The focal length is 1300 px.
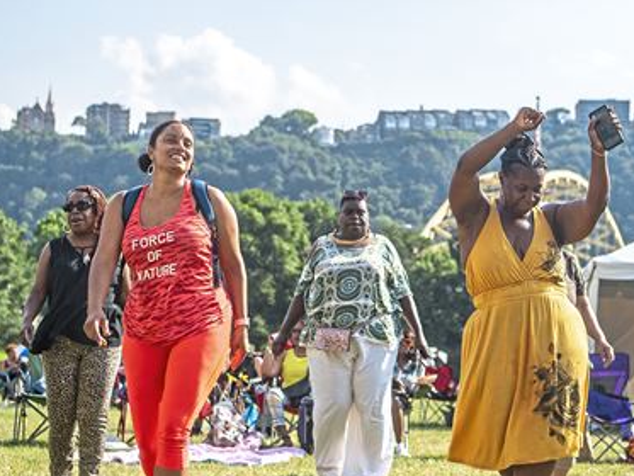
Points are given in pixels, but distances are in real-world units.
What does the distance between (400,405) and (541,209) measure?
6.16 metres

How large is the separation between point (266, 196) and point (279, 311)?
874 centimetres

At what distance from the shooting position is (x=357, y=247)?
911 cm

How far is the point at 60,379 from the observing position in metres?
7.99

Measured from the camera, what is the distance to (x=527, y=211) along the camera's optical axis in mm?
5794

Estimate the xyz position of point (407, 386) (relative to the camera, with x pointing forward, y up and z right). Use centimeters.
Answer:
(1364, -155, 94)

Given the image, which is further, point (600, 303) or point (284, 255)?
point (284, 255)

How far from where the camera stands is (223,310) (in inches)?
228

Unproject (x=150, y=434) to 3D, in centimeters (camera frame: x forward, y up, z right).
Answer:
(581, -86, -73)

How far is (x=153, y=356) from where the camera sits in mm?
5714

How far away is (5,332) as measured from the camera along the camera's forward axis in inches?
2567

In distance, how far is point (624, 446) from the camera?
1367 cm

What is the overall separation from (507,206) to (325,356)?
327 centimetres

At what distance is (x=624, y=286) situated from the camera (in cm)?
2267

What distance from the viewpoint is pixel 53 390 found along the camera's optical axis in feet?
26.2

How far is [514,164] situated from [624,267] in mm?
14107

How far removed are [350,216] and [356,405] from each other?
1293 millimetres

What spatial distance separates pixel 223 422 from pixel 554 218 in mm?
7223

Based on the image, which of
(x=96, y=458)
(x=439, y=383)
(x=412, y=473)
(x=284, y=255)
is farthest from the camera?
(x=284, y=255)

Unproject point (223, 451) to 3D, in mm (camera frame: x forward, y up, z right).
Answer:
(11848, -1916, -838)

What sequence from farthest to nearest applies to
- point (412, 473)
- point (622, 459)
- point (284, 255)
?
1. point (284, 255)
2. point (622, 459)
3. point (412, 473)

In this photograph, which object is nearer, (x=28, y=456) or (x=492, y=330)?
(x=492, y=330)

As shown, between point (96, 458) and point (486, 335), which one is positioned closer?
point (486, 335)
